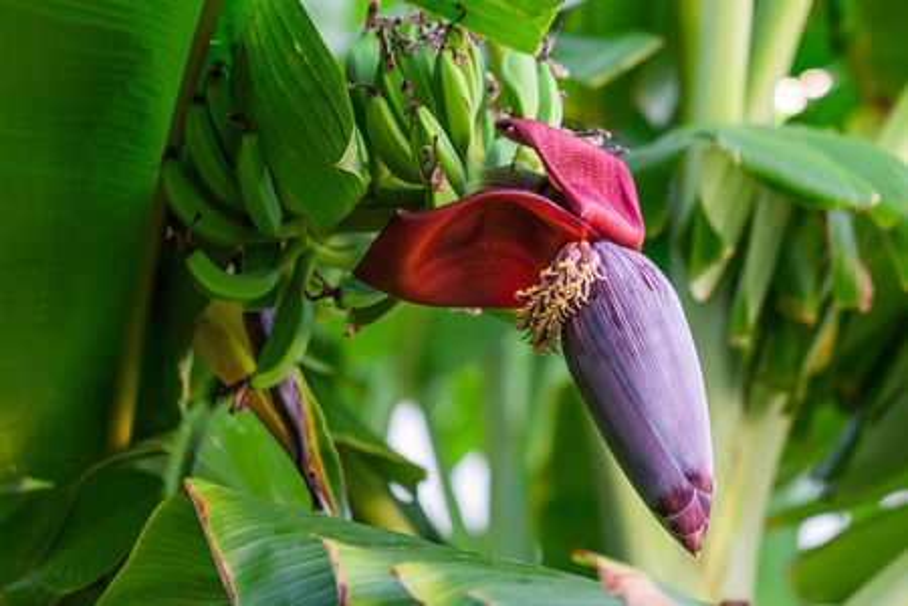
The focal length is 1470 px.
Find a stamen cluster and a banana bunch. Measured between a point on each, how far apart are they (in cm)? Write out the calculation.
Stamen cluster: pixel (557, 295), depth: about 94.6 cm
Banana bunch: pixel (247, 229), depth: about 114.0 cm
Offset in the image plane: about 23.3 cm
Depth offset = 114.0 - 94.6 = 19.4 cm
Straight-line distance = sqrt(offset in the image plane^2 + depth offset^2) = sqrt(23.3^2 + 19.4^2) = 30.3 cm
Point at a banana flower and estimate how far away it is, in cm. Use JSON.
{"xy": [576, 306], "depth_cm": 94.3}
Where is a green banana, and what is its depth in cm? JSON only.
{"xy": [287, 332], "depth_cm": 112.0}
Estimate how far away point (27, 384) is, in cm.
119.7
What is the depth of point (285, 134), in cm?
105.6
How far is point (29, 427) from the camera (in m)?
1.215
